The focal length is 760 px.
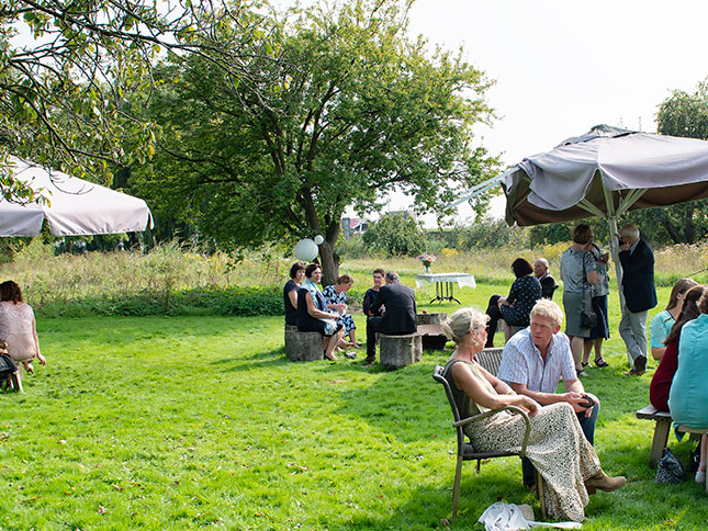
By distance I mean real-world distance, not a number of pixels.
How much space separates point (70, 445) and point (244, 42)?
3.81 metres

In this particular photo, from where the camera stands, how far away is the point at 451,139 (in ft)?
65.4

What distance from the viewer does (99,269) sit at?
70.9ft

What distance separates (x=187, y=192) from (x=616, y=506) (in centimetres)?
1723

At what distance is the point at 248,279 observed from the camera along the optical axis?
23.0 m

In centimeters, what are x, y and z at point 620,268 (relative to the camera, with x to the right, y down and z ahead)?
(331, 3, 921)

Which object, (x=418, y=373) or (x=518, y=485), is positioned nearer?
(x=518, y=485)

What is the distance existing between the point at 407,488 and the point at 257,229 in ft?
48.3

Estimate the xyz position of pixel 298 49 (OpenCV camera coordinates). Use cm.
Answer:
(-124, -490, 1764)

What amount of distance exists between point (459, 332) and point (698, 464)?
2.11m

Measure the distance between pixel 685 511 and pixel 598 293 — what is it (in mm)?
4916

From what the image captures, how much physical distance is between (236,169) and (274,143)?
134 cm

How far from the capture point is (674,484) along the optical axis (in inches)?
203

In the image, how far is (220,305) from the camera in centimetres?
1876

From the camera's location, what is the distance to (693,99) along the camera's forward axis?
32.2 m

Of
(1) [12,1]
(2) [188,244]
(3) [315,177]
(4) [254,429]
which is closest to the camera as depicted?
(1) [12,1]

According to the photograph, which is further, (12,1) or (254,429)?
(254,429)

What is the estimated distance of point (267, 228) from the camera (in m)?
19.6

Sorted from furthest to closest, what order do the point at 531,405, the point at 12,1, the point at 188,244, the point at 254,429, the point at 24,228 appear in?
the point at 188,244
the point at 24,228
the point at 254,429
the point at 12,1
the point at 531,405

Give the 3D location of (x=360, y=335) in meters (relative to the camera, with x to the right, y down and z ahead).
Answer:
(0.15, 1.33, 14.61)

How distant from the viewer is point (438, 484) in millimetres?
5469

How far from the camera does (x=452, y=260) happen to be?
3313cm

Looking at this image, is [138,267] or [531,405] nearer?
[531,405]
